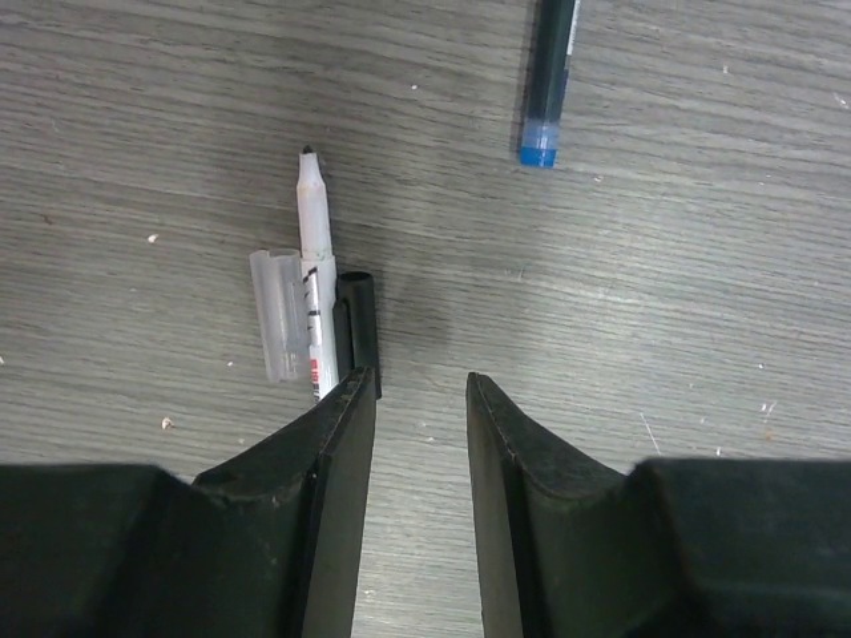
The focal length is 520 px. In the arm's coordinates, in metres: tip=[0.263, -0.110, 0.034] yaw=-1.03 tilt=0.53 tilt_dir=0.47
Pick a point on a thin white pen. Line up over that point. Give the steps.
Thin white pen: pixel (314, 225)
Spot straight below the gripper: (416, 351)
Gap right in the image ~ -0.029 m
Gap up in the image ~ 0.042 m
Image right, in the arm's axes = (cos(yaw), sin(yaw)) = (cos(-1.03), sin(-1.03)) = (0.515, -0.857)
Image up, in the arm's axes = (-sin(yaw), cos(yaw)) = (0.857, 0.515)
Move = gap right * image right + gap up * image up = -0.029 * (0.515, -0.857) + 0.042 * (0.857, 0.515) = (0.021, 0.046) m
Goal = tip + move = (0.263, -0.110) + (0.021, 0.046) = (0.284, -0.064) m
Length of the move = sqrt(0.021**2 + 0.046**2) = 0.051 m
Lined up to begin with (within 0.02 m)? 0.051 >= 0.02, so no
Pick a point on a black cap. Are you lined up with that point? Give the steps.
Black cap: pixel (355, 324)
Spot straight below the gripper: (416, 351)
Gap right in the image ~ -0.018 m
Gap up in the image ~ 0.012 m
Image right, in the arm's axes = (cos(yaw), sin(yaw)) = (cos(-1.03), sin(-1.03)) = (0.515, -0.857)
Image up, in the arm's axes = (-sin(yaw), cos(yaw)) = (0.857, 0.515)
Move = gap right * image right + gap up * image up = -0.018 * (0.515, -0.857) + 0.012 * (0.857, 0.515) = (0.001, 0.022) m
Goal = tip + move = (0.263, -0.110) + (0.001, 0.022) = (0.264, -0.088) m
Length of the move = sqrt(0.001**2 + 0.022**2) = 0.022 m
Lined up (within 0.02 m)? 0.022 >= 0.02, so no
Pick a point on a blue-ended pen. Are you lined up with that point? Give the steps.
Blue-ended pen: pixel (556, 19)
Spot straight below the gripper: (416, 351)
Gap right in the image ~ 0.034 m
Gap up in the image ~ 0.094 m
Image right, in the arm's axes = (cos(yaw), sin(yaw)) = (cos(-1.03), sin(-1.03)) = (0.515, -0.857)
Image up, in the arm's axes = (-sin(yaw), cos(yaw)) = (0.857, 0.515)
Move = gap right * image right + gap up * image up = 0.034 * (0.515, -0.857) + 0.094 * (0.857, 0.515) = (0.098, 0.019) m
Goal = tip + move = (0.263, -0.110) + (0.098, 0.019) = (0.361, -0.091) m
Length of the move = sqrt(0.098**2 + 0.019**2) = 0.100 m
Lined up (within 0.02 m)? 0.100 >= 0.02, so no
